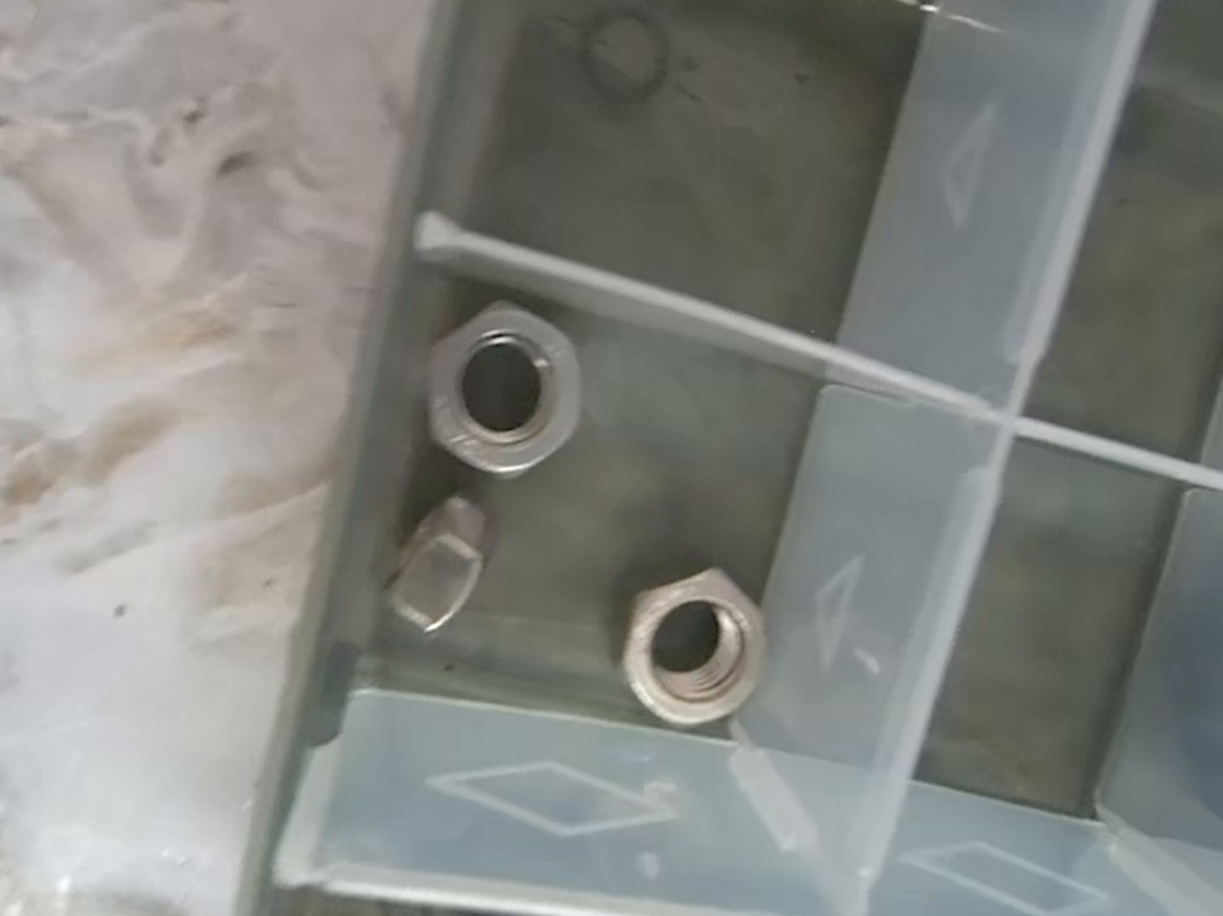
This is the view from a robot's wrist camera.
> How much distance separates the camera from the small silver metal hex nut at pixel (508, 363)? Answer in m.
I'd estimate 0.161 m.
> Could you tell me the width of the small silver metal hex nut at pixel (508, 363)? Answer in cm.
Maybe 2.6 cm.
